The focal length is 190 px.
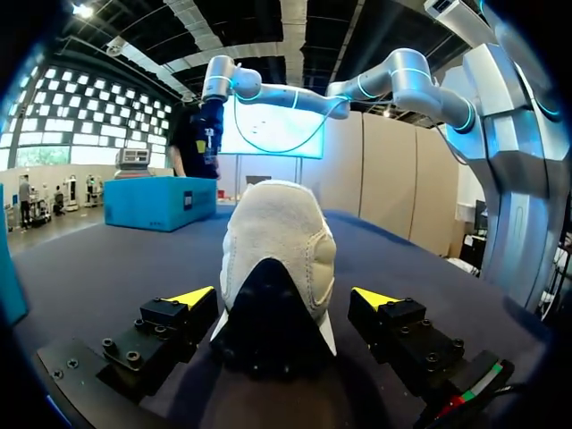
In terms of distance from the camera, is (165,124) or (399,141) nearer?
(399,141)

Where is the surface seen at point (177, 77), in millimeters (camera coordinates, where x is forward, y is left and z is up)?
(3904, 3305, 4372)

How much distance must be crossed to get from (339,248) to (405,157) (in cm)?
229.8

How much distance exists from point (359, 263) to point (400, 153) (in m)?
2.328

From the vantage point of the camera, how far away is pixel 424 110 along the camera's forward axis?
13.37 inches

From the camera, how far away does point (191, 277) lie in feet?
0.722

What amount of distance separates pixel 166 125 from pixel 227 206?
277.68 inches

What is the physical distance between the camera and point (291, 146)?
170.9 centimetres

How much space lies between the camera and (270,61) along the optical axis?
3.825 metres

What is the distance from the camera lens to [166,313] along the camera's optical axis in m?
0.063

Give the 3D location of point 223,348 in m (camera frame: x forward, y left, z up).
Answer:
(0.098, 0.039, -0.084)

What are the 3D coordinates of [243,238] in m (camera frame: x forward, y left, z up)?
(0.093, 0.020, -0.010)

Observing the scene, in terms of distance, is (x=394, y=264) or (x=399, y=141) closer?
(x=394, y=264)

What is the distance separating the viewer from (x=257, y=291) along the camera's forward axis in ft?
0.272

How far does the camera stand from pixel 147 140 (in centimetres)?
484.1

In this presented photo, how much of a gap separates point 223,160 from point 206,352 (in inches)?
86.05

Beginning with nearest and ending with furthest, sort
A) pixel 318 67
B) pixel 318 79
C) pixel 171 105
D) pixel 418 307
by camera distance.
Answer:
pixel 418 307, pixel 318 67, pixel 318 79, pixel 171 105

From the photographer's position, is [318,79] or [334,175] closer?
[334,175]

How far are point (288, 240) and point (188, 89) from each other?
7.027m

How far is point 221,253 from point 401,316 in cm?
30.3

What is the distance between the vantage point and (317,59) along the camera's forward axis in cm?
361.3

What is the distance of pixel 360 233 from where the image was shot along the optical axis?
522 millimetres

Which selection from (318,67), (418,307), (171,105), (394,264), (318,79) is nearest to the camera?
(418,307)
